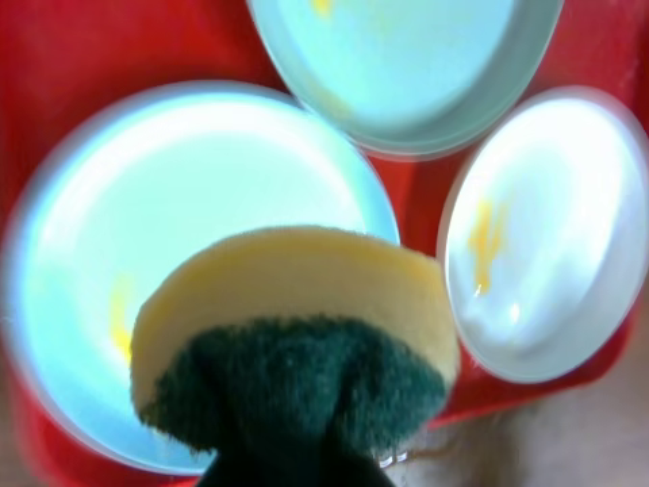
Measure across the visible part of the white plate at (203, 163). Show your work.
Real span ≈ 18.6 cm
Edges: (46, 406), (299, 110)
Span in the image = √((299 − 46)² + (406 − 110)²) = 389 px
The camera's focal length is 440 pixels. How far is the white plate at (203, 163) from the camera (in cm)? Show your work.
Depth = focal length × real span / span in the image = 440 × 18.6 / 389 = 21.0 cm
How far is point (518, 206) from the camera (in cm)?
30.3
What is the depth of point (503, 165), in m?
0.29
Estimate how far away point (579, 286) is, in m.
0.34
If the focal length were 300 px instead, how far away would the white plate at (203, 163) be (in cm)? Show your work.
Depth = focal length × real span / span in the image = 300 × 18.6 / 389 = 14.3 cm
